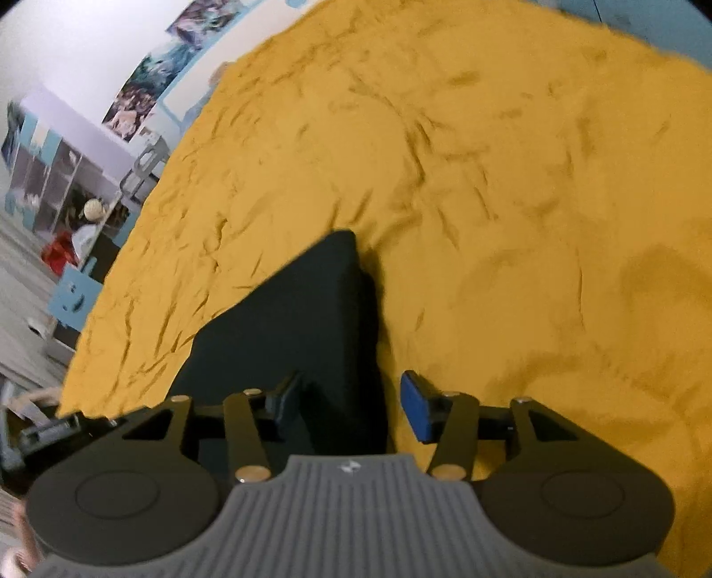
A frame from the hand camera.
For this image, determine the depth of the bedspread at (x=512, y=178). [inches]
~7.3 in

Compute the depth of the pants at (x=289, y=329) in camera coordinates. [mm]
~187 mm

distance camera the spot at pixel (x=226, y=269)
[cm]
~39.6 cm

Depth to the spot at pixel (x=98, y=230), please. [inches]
~66.7 in

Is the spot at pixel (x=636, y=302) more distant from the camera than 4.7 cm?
Yes

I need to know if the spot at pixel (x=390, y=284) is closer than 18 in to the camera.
Yes

